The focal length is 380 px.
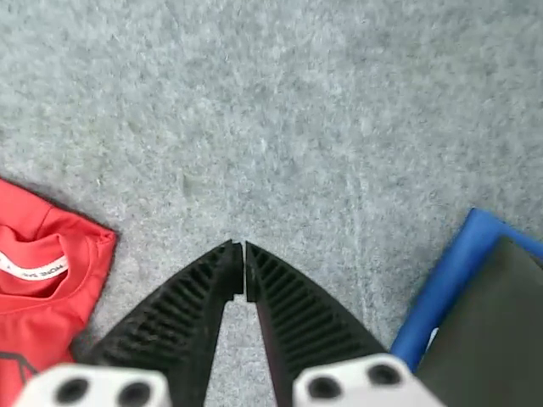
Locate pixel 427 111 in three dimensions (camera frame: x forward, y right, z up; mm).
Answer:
(214, 89, 48)

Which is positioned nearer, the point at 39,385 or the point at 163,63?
the point at 39,385

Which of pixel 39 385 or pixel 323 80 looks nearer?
pixel 39 385

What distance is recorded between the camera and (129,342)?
8.8 cm

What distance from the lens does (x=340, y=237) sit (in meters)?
0.237

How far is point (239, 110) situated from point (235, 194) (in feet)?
0.165

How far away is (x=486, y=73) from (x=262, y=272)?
17.3cm

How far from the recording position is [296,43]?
212 mm

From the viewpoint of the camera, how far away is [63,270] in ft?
0.792

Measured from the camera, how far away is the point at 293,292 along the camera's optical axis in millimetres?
109

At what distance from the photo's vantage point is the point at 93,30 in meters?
0.220

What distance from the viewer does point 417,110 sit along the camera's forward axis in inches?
8.43

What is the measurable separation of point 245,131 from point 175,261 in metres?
0.096

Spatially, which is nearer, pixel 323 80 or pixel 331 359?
pixel 331 359

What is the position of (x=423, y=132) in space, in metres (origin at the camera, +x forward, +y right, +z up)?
(0.217, 0.088, 0.037)

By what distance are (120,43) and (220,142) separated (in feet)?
0.256

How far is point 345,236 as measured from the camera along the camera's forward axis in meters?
0.236

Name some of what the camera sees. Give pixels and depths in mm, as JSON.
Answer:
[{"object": "blue shirt", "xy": [450, 289], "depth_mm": 217}]
